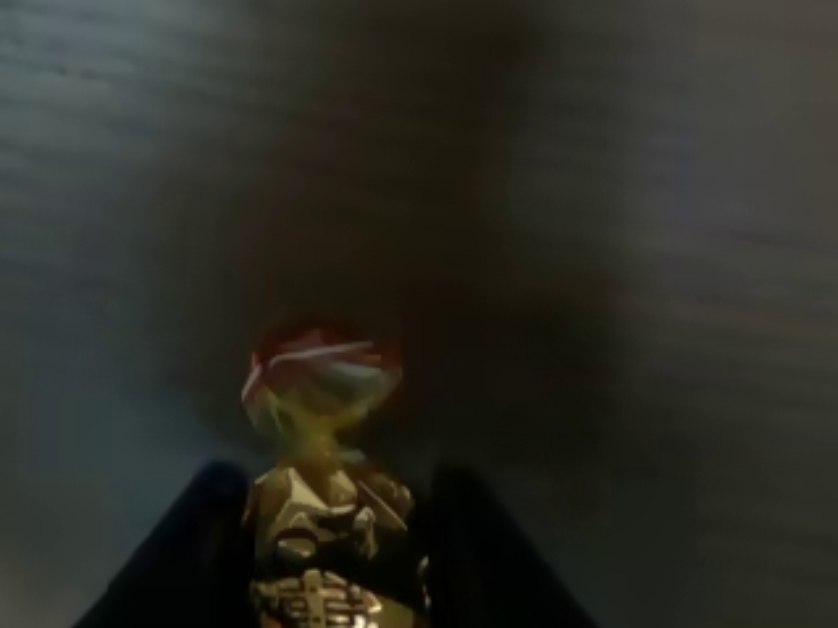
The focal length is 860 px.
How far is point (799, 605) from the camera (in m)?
0.116
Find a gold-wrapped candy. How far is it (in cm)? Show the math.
Pixel: (340, 558)
Endpoints: (252, 497), (407, 491)
Apparent size = √((407 − 252)² + (497 − 491)²) = 155 px
Real size ≈ 1.6 cm
Depth = focal length × real size / apparent size = 860 × 1.6 / 155 = 8.9 cm
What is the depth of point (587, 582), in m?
0.115
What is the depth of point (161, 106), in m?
0.101
